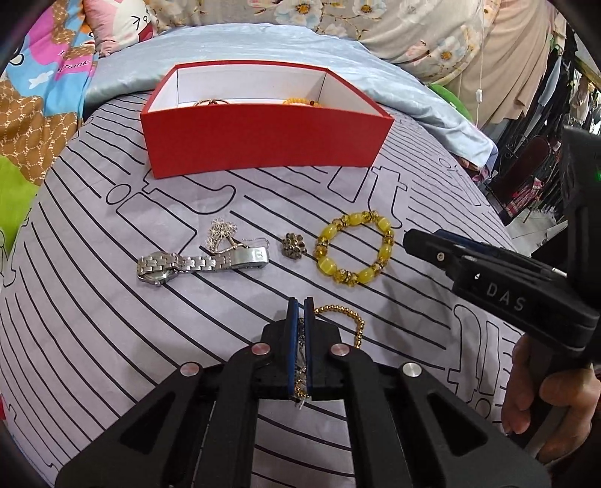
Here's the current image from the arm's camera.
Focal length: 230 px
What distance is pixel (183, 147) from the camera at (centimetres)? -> 15.8 centimetres.
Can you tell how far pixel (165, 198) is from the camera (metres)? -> 0.163 metres.
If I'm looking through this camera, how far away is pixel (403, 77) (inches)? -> 28.8 inches.
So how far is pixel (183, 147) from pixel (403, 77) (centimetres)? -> 101.5 centimetres.
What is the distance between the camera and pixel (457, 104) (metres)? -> 0.776 metres.
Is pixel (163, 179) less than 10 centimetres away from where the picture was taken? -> No.
